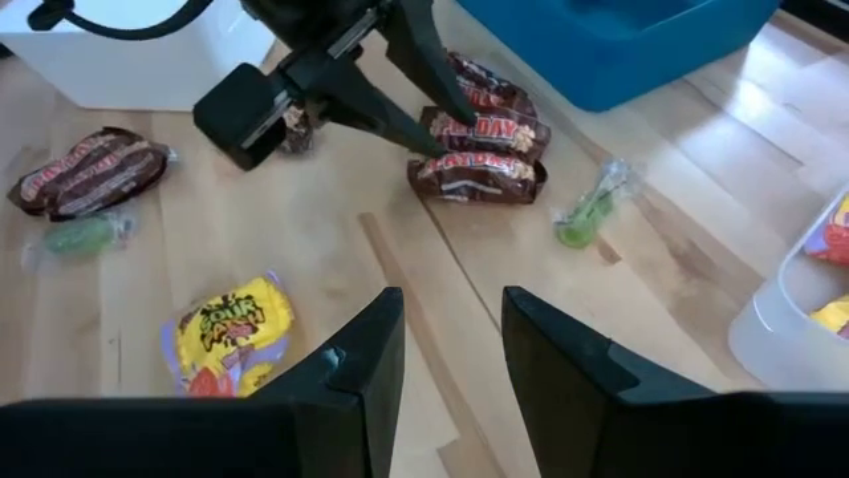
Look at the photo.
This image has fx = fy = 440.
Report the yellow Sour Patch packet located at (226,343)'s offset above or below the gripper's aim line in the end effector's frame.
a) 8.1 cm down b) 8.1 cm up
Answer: a) 8.1 cm down
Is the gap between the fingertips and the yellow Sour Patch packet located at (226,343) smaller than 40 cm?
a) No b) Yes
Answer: b) Yes
